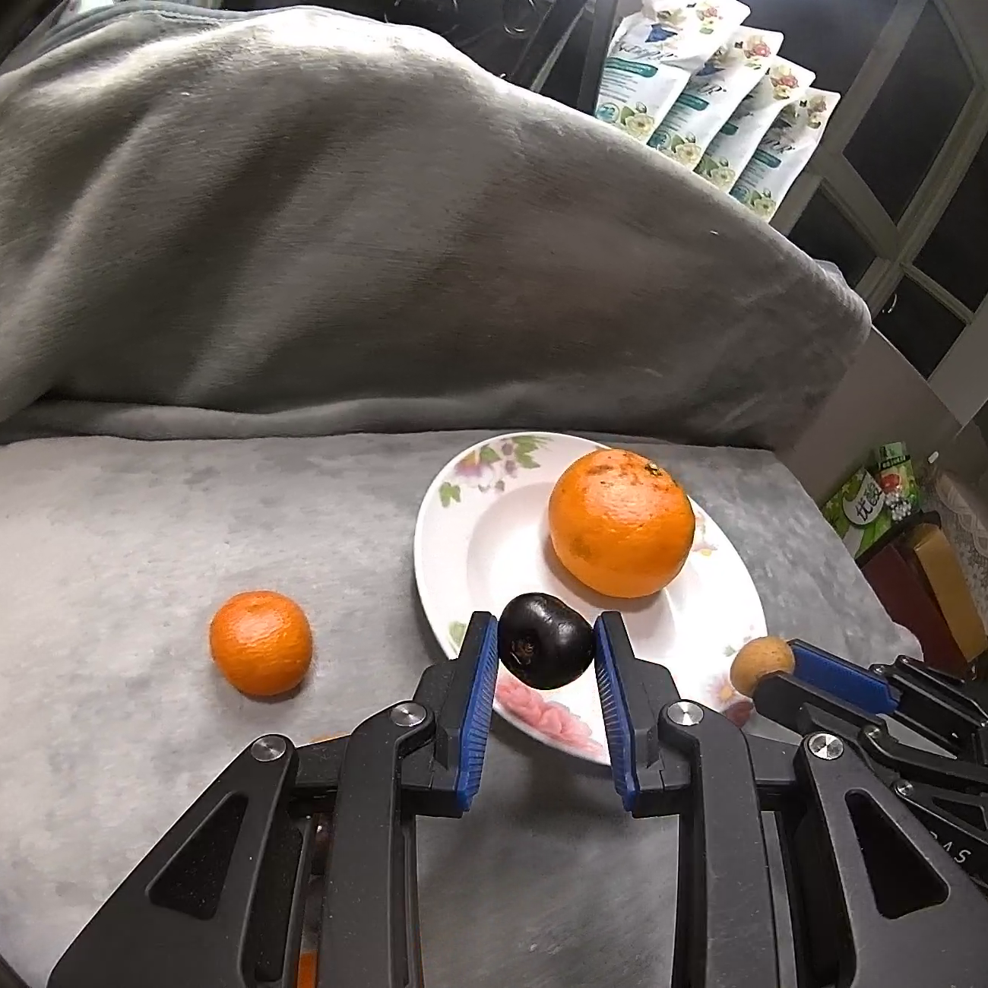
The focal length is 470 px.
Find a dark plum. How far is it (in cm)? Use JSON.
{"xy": [546, 641], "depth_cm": 11.2}
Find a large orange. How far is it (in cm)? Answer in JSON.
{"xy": [621, 521], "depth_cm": 19.6}
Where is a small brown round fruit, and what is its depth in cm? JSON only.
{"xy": [761, 662], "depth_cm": 15.8}
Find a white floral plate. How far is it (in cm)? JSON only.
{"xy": [473, 548], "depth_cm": 20.2}
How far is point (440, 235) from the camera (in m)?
0.179
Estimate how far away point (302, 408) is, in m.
0.230
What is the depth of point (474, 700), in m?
0.087
